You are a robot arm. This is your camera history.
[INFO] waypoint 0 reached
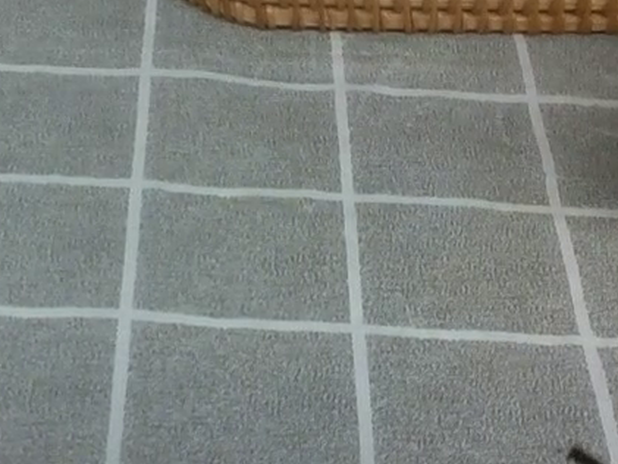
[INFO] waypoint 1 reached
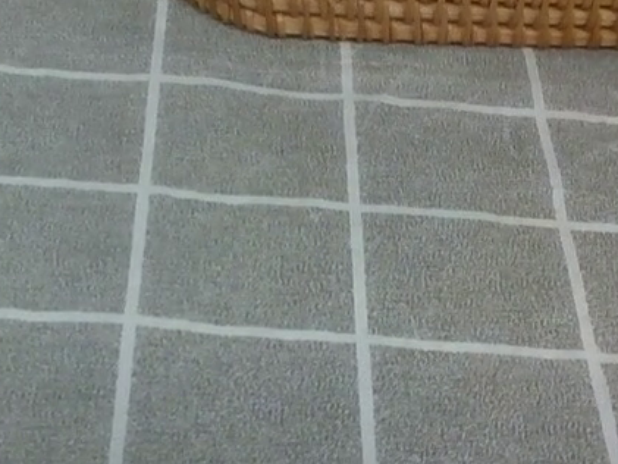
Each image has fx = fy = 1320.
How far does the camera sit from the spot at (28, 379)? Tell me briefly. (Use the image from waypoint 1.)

Approximately 252 millimetres.

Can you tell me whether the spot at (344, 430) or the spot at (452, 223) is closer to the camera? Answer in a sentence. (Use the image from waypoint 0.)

The spot at (344, 430) is nearer.

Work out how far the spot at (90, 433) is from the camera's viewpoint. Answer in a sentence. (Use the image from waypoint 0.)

I'd estimate 245 millimetres.

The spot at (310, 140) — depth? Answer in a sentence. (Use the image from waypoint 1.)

I'd estimate 311 millimetres.

